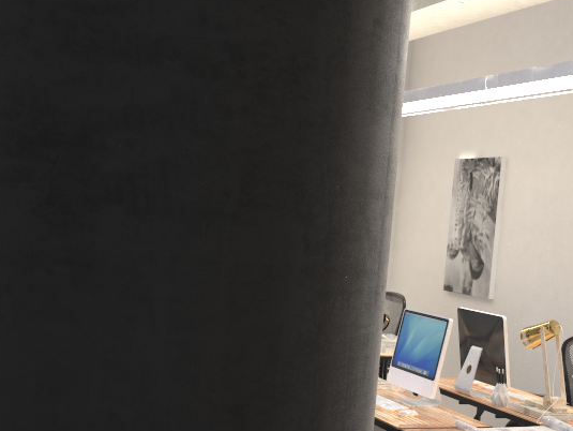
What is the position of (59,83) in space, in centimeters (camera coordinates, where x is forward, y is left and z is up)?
(80, 19, 11)

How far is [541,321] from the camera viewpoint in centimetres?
715

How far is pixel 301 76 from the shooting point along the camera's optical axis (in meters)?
0.85

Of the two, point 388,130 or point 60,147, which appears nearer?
point 60,147

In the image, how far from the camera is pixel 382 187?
953mm

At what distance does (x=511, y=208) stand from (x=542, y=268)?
0.67 metres

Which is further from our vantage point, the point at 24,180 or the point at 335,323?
the point at 335,323

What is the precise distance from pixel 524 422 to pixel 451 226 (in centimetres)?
374

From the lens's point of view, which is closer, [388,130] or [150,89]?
[150,89]

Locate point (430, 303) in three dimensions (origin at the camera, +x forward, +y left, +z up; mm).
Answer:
(8720, -1332, -820)

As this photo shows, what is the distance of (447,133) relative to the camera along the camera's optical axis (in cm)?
871

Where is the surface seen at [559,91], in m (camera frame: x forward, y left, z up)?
(4.68, -1.37, 0.62)

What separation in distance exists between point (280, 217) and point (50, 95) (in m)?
0.21

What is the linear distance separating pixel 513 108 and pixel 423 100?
2.09 metres

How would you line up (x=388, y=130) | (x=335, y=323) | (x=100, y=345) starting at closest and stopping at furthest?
(x=100, y=345)
(x=335, y=323)
(x=388, y=130)

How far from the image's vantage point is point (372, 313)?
0.95 metres

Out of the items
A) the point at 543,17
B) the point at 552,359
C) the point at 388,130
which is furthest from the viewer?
the point at 543,17

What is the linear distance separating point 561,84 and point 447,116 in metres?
4.10

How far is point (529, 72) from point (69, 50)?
428 centimetres

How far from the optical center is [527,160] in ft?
24.6

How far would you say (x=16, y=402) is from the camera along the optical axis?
0.80m

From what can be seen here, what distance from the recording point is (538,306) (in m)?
7.20

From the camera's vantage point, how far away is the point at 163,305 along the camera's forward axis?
802 millimetres
